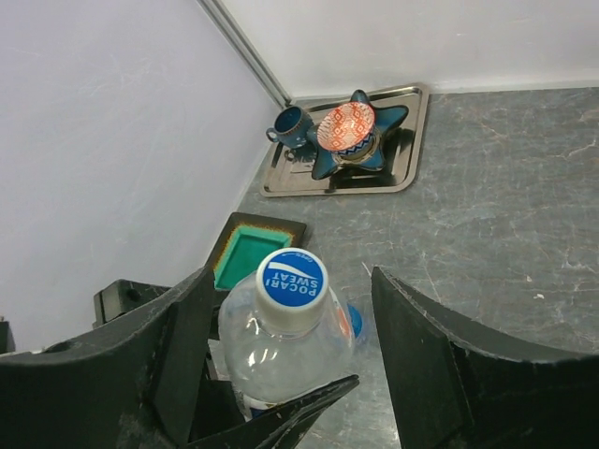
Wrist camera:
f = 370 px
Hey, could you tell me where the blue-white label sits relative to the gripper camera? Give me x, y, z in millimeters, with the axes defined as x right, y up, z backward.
(-2, -21, -148)

